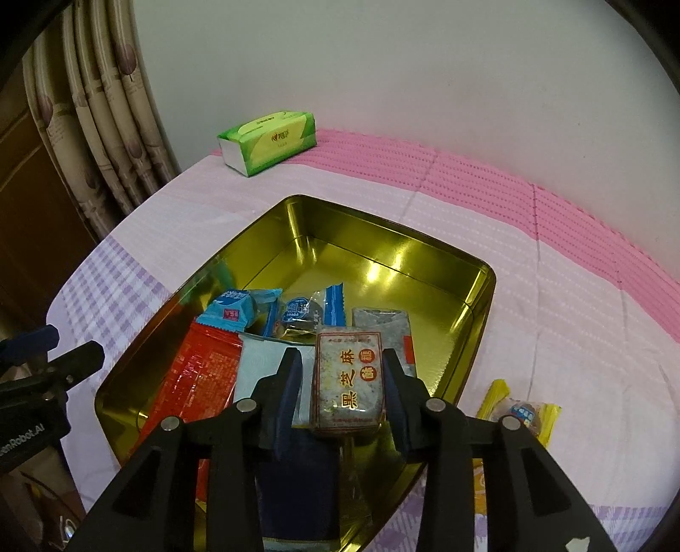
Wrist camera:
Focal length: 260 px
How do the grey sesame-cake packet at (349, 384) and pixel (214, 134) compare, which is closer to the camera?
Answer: The grey sesame-cake packet at (349, 384), by the look of it.
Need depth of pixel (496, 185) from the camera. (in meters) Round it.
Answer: Roughly 0.30 meters from the viewpoint.
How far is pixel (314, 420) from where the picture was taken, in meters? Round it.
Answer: Pixel (314, 420) sits about 0.10 meters away.
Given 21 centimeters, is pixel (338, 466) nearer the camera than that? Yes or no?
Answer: Yes
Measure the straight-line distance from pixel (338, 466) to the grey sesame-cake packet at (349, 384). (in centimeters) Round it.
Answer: It comes to 5 centimeters.
